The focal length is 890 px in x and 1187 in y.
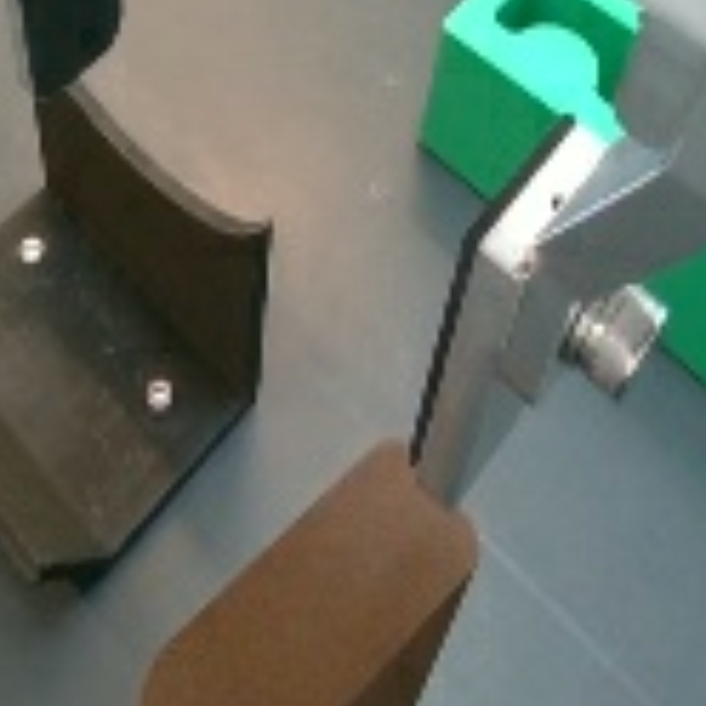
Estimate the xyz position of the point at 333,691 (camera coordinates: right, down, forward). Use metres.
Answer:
(-0.003, 0.040, 0.140)

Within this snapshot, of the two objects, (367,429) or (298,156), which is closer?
(367,429)

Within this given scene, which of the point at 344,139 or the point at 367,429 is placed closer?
the point at 367,429

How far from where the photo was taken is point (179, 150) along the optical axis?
397 millimetres

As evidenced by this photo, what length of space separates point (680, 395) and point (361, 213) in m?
0.139

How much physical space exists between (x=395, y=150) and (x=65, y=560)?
0.216 meters

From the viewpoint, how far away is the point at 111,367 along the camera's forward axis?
33.2 cm

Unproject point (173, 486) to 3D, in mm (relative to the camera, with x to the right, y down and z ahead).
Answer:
(-65, 36, 316)

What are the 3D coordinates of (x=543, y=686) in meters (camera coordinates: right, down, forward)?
(0.063, 0.084, 0.309)

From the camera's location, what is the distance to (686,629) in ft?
1.074

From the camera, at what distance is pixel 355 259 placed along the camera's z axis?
383 millimetres

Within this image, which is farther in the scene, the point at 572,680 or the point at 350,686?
the point at 572,680

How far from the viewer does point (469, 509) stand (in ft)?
1.101

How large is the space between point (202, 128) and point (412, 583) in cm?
28.8

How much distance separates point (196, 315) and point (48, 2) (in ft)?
0.587

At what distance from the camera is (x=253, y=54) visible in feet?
1.423

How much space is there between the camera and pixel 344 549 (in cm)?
15.2

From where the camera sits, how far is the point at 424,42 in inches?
17.82

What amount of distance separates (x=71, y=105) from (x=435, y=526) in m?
0.223

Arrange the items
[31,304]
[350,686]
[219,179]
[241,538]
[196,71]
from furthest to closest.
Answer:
1. [196,71]
2. [219,179]
3. [31,304]
4. [241,538]
5. [350,686]

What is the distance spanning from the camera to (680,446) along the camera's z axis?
1.189ft

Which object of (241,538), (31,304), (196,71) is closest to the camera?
(241,538)

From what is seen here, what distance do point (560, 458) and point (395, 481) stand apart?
205 mm
